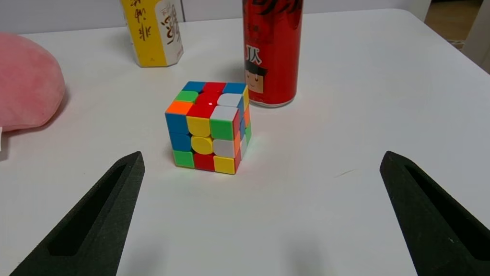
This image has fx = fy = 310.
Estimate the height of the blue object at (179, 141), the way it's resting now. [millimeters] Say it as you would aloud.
thirty-seven millimetres
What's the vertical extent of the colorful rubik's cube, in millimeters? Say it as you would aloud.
fifty-eight millimetres
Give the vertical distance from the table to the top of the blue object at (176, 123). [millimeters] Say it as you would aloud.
fifty-four millimetres
